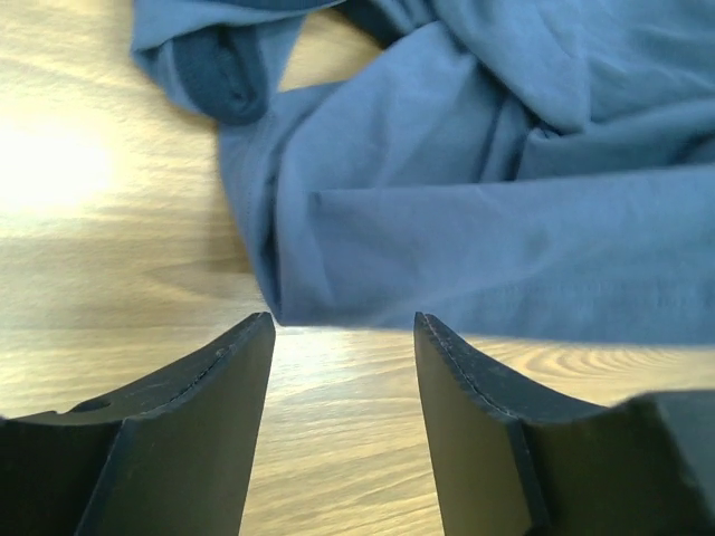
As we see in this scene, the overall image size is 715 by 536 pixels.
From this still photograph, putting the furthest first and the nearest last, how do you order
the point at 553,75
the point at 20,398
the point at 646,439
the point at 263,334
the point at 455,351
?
the point at 553,75 > the point at 20,398 > the point at 263,334 > the point at 455,351 > the point at 646,439

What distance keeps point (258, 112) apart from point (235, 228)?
0.055 m

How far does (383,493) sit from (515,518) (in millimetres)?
234

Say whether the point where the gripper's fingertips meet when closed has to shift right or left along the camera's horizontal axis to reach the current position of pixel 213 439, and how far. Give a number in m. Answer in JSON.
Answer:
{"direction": "left", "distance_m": 0.025}

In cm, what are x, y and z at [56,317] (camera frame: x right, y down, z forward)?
(-12.8, 1.8, 18.2)

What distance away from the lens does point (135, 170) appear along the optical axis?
189mm

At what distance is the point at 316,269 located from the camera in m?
0.191

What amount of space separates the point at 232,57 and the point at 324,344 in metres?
0.149

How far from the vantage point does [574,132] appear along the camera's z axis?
0.255 meters

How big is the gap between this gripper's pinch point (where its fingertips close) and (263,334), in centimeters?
2.8

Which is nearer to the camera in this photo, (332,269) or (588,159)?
(332,269)

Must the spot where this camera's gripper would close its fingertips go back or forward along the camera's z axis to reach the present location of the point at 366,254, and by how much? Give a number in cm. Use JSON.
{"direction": "forward", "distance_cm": 4.6}

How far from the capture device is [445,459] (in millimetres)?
102

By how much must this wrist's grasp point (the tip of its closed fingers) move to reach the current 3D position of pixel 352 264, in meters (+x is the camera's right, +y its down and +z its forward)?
(0.002, -0.021, 0.045)

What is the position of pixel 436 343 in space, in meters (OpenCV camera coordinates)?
(0.019, 0.018, 0.111)

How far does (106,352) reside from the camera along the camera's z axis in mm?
192

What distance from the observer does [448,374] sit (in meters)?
0.096

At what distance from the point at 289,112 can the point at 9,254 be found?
0.132 meters

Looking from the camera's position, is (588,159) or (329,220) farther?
(588,159)

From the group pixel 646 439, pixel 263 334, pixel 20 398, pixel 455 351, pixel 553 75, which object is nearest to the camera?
pixel 646 439

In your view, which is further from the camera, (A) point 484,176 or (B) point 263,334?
(A) point 484,176

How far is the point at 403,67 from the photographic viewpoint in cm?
22.0

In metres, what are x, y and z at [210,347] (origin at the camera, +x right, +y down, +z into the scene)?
(-0.038, 0.018, 0.109)

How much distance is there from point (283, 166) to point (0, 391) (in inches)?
5.82

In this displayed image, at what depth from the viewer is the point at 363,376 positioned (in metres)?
0.257

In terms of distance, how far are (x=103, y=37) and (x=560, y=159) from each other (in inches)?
9.32

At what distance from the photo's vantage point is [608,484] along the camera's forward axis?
0.042m
